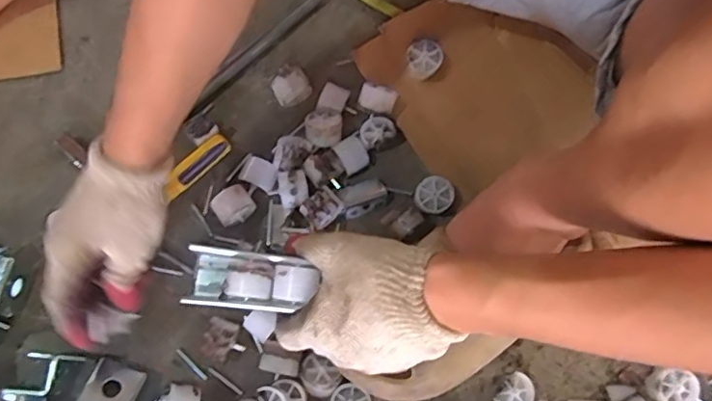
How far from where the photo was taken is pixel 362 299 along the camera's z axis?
0.38 m

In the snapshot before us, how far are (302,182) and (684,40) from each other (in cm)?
33.5

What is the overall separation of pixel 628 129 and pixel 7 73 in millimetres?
563

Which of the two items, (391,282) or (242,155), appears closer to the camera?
(391,282)

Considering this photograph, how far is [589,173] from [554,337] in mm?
99

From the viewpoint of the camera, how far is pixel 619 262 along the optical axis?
313 mm

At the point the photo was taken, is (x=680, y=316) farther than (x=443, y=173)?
No

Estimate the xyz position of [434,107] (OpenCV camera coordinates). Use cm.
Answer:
(7.7, -9.3, 59.6)

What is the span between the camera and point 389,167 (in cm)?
58.4

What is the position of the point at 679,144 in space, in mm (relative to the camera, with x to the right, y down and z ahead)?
(144, -25, 270)

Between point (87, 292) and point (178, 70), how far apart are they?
0.611 ft

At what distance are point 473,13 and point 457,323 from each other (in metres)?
0.37

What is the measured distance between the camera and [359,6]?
2.073ft

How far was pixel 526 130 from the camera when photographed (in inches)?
23.16

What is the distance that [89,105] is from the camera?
578 mm

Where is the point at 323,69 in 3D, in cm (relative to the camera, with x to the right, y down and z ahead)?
(-3.5, -13.3, 60.3)

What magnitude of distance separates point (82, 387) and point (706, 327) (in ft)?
1.52

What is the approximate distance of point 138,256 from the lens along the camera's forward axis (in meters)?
0.43

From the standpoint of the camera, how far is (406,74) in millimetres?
595

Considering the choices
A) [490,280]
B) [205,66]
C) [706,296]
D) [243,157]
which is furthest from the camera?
[243,157]

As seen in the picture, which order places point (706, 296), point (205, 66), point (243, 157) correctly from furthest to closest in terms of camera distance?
point (243, 157) → point (205, 66) → point (706, 296)

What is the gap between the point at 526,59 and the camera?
0.60 metres

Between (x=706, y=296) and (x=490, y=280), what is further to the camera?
(x=490, y=280)
